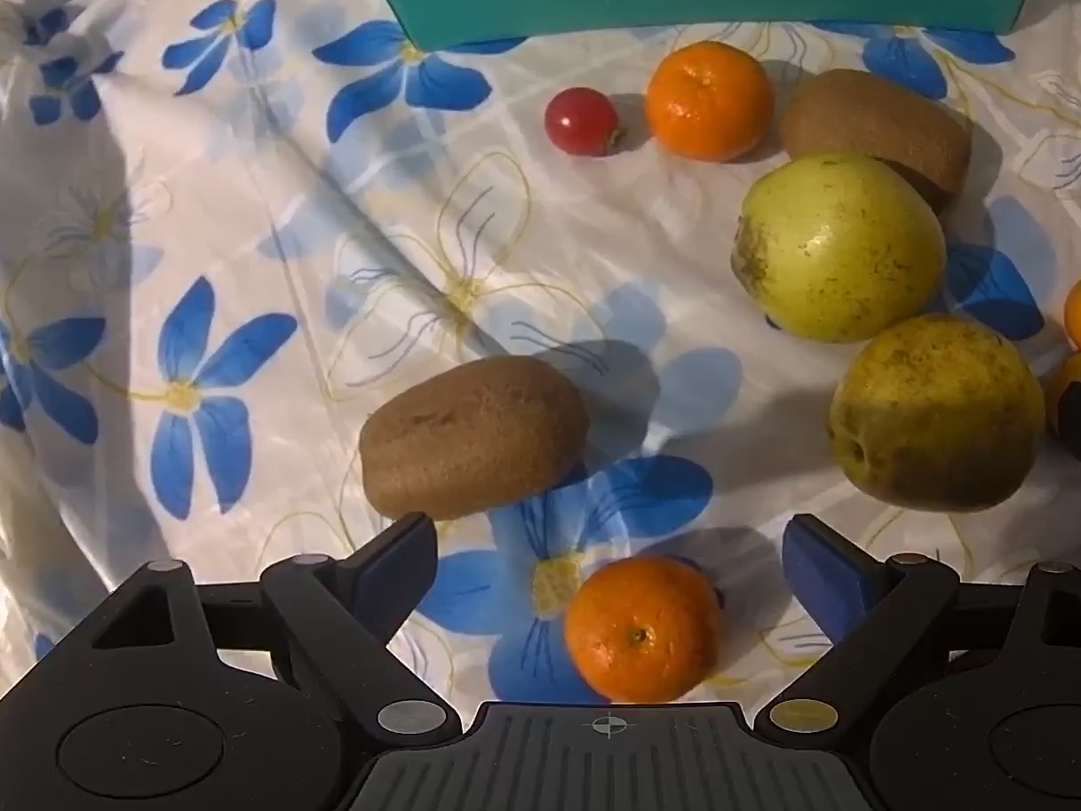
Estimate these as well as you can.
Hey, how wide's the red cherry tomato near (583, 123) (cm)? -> 2.8
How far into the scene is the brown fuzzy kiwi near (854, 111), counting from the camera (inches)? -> 7.8
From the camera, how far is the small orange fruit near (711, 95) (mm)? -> 210
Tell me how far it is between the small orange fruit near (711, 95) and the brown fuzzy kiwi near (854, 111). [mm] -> 49
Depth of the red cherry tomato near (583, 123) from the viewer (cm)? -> 23.3
